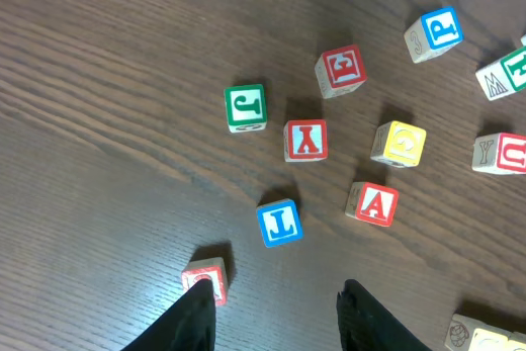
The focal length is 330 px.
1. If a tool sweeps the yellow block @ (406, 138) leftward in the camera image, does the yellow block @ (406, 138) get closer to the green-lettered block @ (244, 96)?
yes
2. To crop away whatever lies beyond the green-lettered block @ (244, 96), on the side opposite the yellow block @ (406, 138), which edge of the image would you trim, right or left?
left
